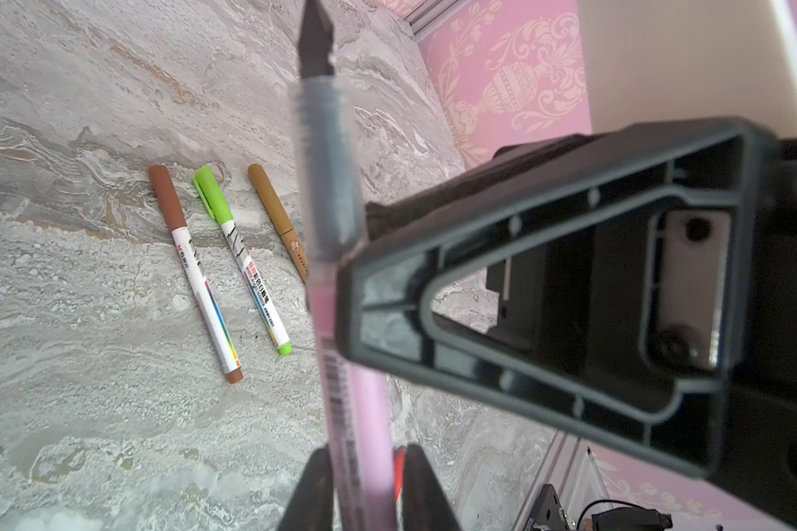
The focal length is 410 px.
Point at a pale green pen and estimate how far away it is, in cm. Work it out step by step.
Position in the image: (203, 180)
Endpoints: (199, 170), (286, 354)
Apparent size = sqrt((286 - 199)^2 + (354 - 170)^2) = 204 px
Actual size: about 13.9 cm
Distance = focal length * actual size / apparent size = 410 * 13.9 / 204 = 27.9 cm
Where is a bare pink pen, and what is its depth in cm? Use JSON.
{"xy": [363, 399], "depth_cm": 6.8}
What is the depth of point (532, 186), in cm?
7.2
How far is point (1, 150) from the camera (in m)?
0.217
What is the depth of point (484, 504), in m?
0.426
